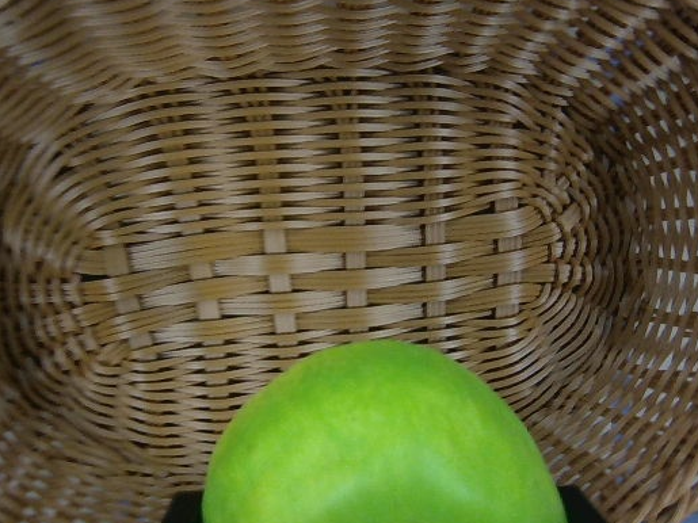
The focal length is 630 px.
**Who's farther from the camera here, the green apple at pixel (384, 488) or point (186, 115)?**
Point (186, 115) is more distant.

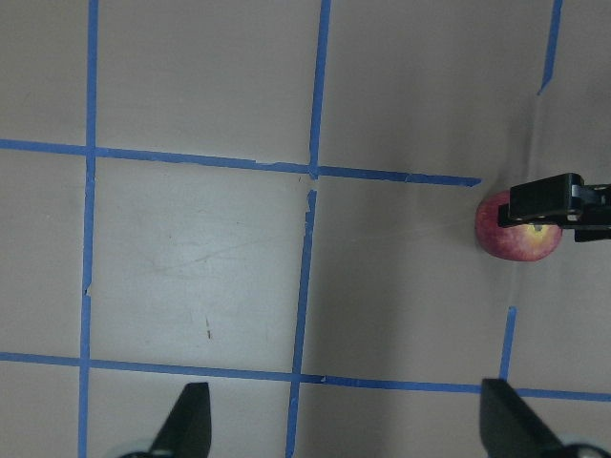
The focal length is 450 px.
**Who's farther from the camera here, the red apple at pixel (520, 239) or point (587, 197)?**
The red apple at pixel (520, 239) is more distant.

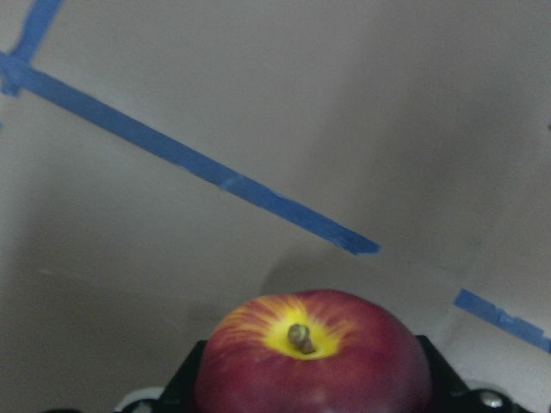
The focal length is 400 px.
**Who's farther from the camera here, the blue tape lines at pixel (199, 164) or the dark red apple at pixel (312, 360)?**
The blue tape lines is more distant.

